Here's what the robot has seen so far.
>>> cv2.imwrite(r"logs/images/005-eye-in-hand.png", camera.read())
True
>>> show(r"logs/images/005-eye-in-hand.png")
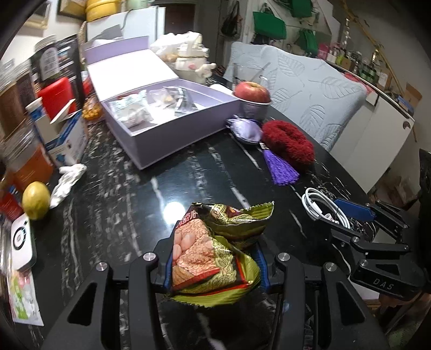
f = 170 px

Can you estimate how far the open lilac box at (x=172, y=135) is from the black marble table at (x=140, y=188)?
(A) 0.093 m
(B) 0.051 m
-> (A) 0.093 m
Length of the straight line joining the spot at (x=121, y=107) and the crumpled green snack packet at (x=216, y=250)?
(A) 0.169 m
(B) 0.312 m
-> (B) 0.312 m
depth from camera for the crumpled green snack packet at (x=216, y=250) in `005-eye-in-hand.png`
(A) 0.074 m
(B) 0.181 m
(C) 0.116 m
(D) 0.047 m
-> (A) 0.074 m
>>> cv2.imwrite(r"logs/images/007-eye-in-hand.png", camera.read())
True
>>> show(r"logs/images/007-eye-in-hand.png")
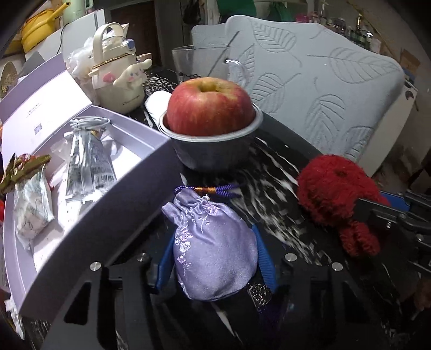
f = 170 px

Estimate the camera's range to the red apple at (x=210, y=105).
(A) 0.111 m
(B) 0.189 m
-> (A) 0.111 m
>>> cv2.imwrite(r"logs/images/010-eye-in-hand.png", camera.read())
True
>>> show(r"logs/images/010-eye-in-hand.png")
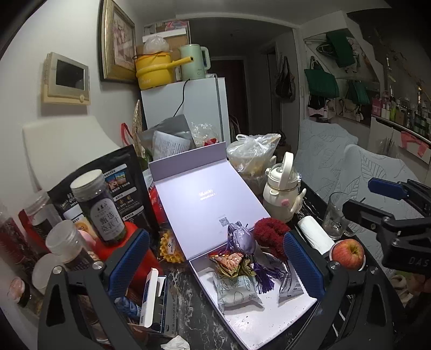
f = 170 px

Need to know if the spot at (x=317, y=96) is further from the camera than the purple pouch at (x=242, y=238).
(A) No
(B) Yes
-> (B) Yes
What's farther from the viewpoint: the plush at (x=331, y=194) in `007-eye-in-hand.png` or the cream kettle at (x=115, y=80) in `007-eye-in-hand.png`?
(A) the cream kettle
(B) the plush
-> (A) the cream kettle
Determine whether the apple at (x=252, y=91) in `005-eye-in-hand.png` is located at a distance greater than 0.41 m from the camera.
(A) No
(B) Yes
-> (A) No
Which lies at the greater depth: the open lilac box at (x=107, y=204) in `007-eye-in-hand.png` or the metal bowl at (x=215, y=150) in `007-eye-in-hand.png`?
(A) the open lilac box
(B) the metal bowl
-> (B) the metal bowl
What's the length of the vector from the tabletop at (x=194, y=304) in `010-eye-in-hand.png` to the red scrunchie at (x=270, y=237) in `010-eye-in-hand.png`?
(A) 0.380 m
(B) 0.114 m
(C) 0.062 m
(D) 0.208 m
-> (D) 0.208 m
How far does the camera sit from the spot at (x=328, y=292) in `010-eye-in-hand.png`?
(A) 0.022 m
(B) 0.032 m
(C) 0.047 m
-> (C) 0.047 m
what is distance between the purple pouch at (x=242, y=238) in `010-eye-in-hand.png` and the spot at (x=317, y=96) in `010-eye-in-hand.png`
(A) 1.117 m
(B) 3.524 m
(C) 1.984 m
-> (C) 1.984 m
